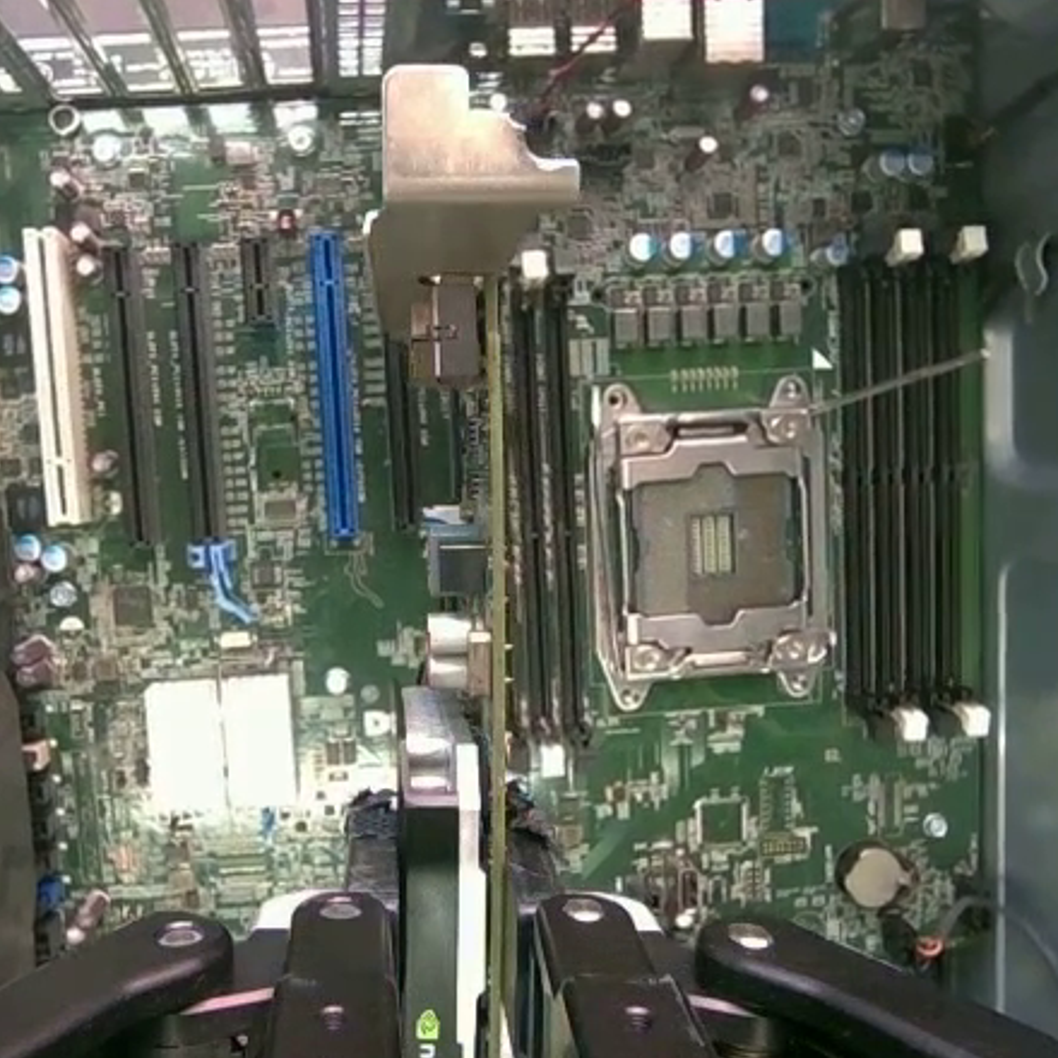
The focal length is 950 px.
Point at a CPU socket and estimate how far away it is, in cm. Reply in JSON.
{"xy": [705, 551], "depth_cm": 29.8}
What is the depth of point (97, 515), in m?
0.289
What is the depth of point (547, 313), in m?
0.288
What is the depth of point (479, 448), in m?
0.289
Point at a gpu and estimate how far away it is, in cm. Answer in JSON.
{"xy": [460, 777], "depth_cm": 13.9}
